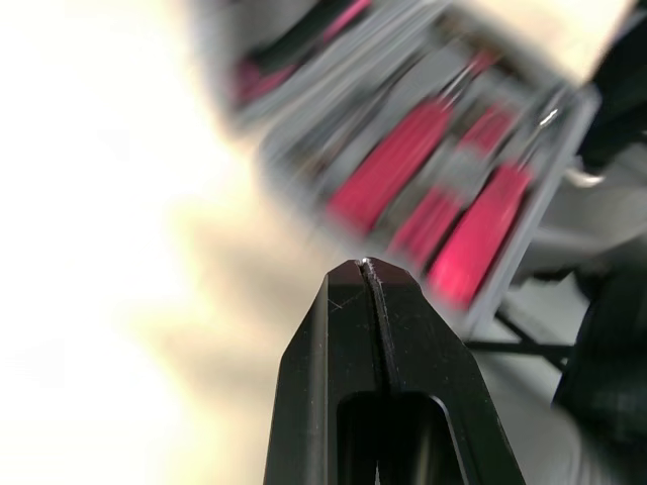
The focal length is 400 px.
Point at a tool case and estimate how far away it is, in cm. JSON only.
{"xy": [428, 40], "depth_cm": 23.6}
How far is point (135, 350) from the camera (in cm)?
13.7
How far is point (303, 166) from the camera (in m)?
0.18
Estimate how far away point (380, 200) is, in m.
0.17
